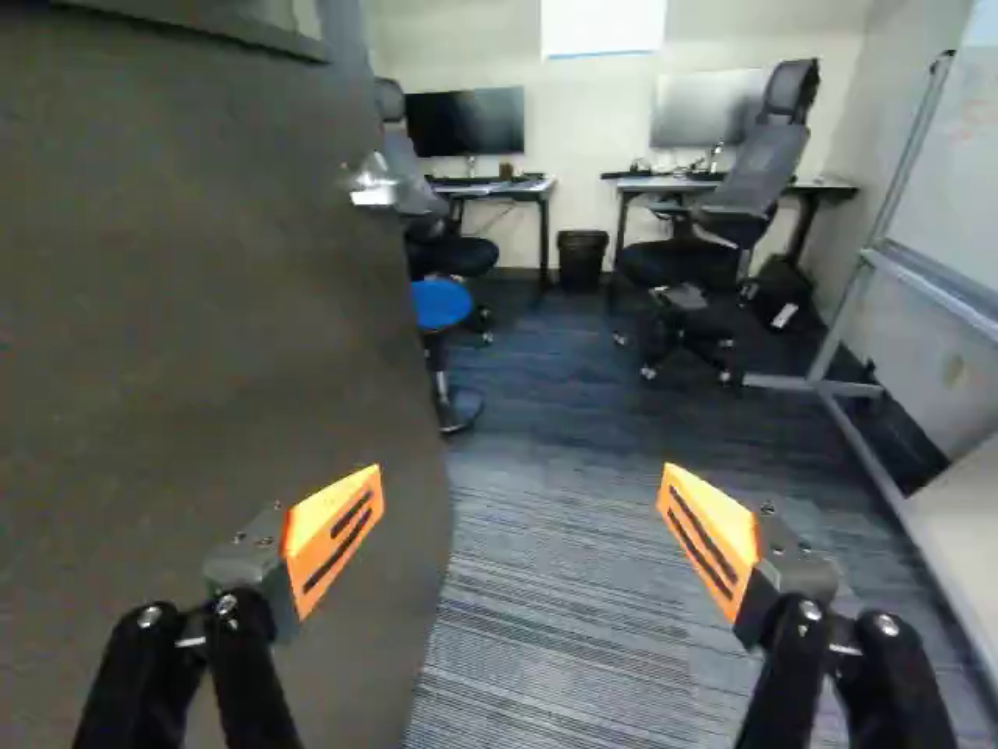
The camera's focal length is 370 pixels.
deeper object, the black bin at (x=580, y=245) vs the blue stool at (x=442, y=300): the black bin
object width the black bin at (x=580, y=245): 31.1 cm
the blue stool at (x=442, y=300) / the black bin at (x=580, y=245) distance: 168.1 cm
